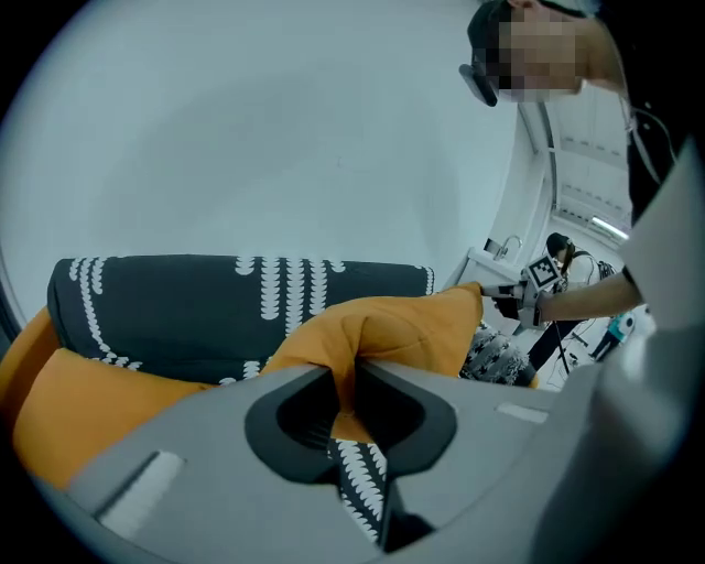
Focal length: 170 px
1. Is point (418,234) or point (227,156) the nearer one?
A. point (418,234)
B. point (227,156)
B
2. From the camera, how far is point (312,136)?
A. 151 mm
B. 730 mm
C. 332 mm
C
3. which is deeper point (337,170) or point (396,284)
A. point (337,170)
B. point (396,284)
B
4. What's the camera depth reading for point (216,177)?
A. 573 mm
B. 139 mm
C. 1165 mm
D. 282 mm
D
